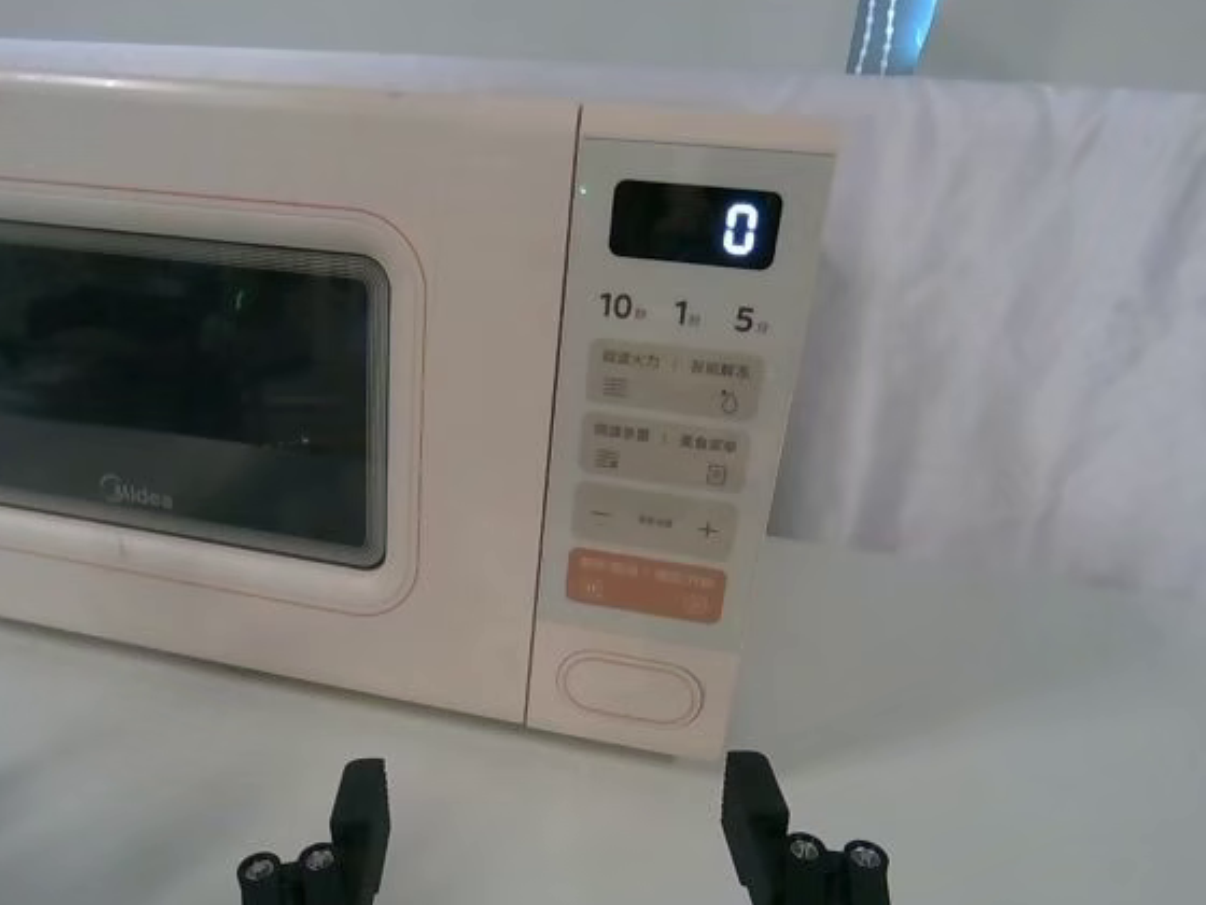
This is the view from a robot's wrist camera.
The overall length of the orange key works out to 5.8 cm.
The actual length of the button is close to 5.8 cm.
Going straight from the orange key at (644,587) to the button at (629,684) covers 4.4 cm.
